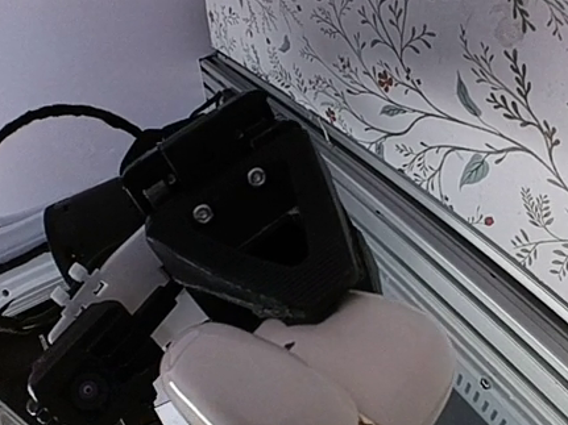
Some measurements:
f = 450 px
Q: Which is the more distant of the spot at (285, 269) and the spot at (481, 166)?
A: The spot at (481, 166).
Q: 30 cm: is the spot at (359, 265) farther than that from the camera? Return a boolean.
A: False
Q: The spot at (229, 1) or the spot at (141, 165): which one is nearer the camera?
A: The spot at (141, 165).
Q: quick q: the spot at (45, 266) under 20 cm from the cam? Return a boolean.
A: False
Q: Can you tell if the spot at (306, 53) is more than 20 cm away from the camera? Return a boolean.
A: True
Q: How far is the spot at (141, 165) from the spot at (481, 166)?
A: About 18.9 cm.
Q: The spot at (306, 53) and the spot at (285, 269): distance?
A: About 32.1 cm.
